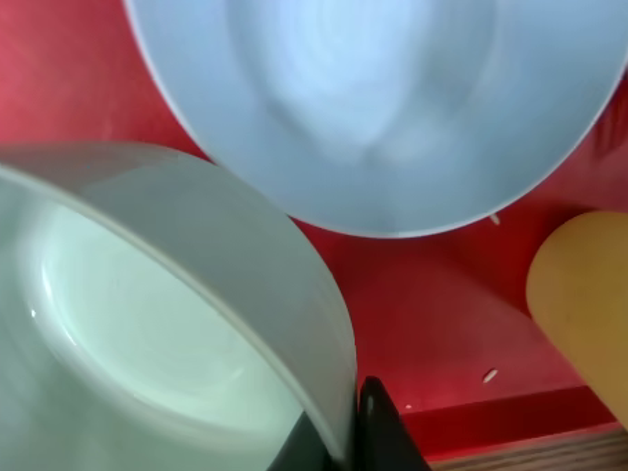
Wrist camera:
Estimate the distance that separates the green bowl located at (122, 323) and the surface at (44, 249). Give it in inches. (Use "absent" if it's out of view.) -> roughly 1.2 inches
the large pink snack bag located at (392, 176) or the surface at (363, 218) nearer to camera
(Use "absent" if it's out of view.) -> absent
